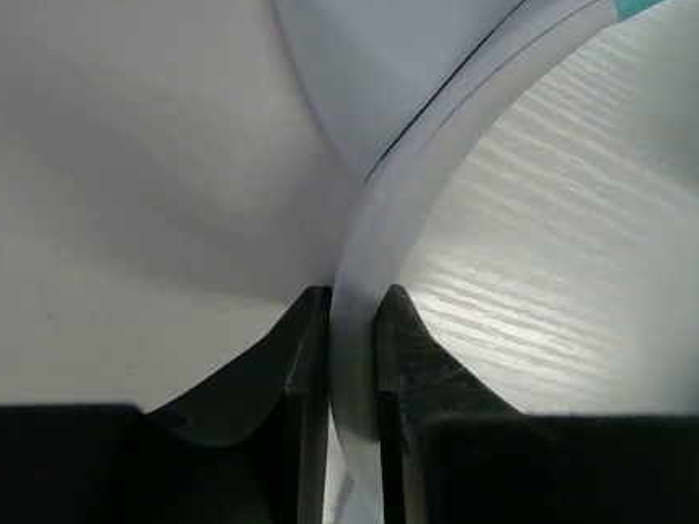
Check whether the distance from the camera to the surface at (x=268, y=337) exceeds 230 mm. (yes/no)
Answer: no
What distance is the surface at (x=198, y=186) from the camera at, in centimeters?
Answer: 13.7 cm
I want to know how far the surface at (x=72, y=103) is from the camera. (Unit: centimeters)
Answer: 12.8 cm
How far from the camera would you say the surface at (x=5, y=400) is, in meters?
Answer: 0.162 m
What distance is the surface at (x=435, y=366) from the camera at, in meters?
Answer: 0.096 m
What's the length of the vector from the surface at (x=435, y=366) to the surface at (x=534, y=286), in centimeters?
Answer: 6.1 cm
